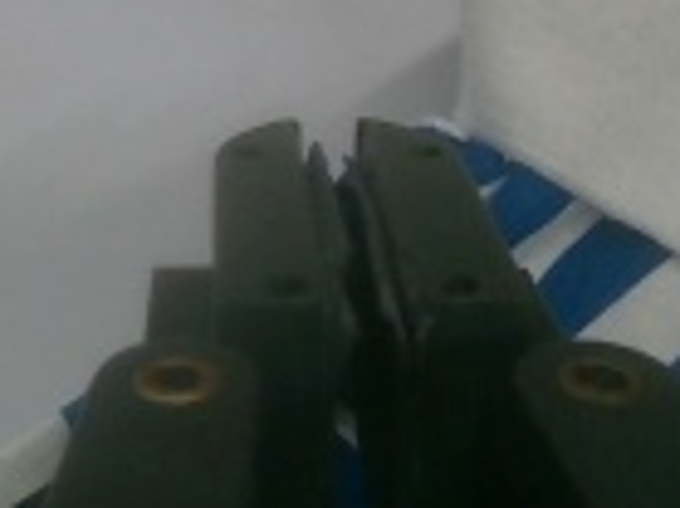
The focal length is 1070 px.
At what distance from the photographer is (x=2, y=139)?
0.136m

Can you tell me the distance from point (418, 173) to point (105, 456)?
1.69 inches

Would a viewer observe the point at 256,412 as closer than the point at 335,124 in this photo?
Yes

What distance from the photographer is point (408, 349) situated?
0.079 metres

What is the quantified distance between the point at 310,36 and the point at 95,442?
0.347 feet

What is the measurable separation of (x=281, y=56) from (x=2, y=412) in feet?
0.222

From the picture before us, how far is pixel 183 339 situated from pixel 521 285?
2.5 cm

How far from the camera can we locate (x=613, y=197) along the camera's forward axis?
0.443 ft

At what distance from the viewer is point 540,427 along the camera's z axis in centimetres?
7.0

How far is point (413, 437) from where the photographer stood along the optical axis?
0.080m

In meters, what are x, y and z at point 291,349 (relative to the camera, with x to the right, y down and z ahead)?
(-0.004, 0.007, 0.079)

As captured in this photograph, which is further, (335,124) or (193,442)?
(335,124)

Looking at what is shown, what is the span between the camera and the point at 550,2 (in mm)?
128

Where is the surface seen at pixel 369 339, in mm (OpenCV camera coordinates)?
(2, 7, 87)

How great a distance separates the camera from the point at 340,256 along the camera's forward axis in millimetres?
92

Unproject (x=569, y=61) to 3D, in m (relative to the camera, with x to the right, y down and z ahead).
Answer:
(0.027, -0.023, 0.129)

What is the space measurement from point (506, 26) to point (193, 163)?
4.6cm

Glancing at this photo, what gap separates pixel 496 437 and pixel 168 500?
2.6 centimetres

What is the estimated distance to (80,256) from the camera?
132mm

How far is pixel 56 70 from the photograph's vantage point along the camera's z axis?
14.3 centimetres
